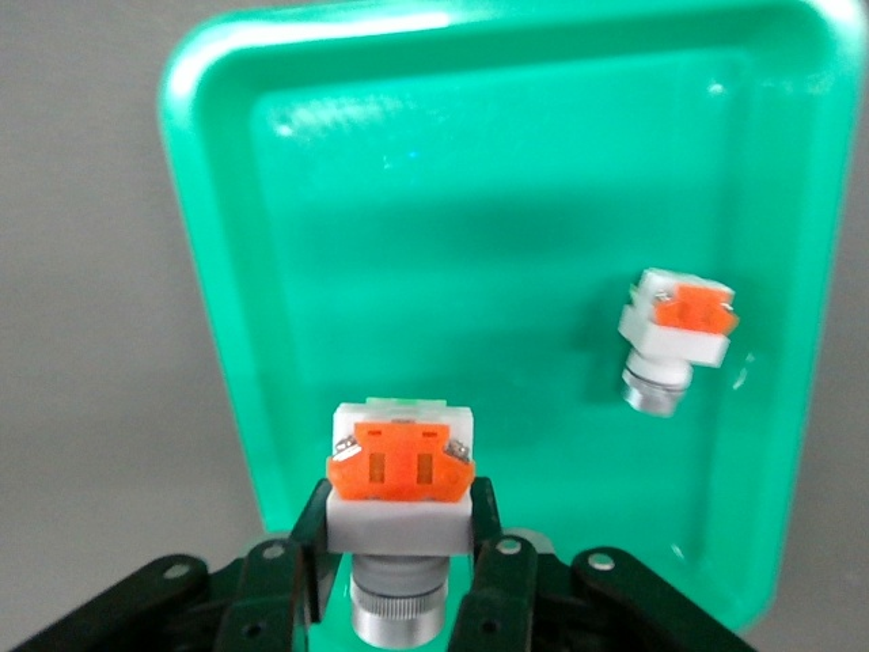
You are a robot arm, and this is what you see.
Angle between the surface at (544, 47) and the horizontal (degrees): 62 deg
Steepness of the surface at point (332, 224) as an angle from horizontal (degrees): 1 deg
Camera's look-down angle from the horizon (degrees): 70 deg
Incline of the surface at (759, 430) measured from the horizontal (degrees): 70 deg
